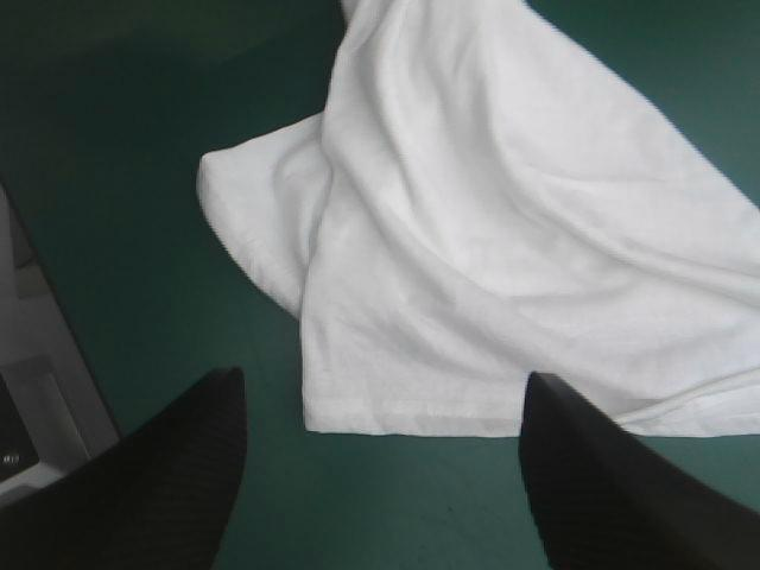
For alignment with the white T-shirt at (x=489, y=216), what lateral step should the arm take in metres? Tell me briefly. -> Maybe 0.064m to the right.
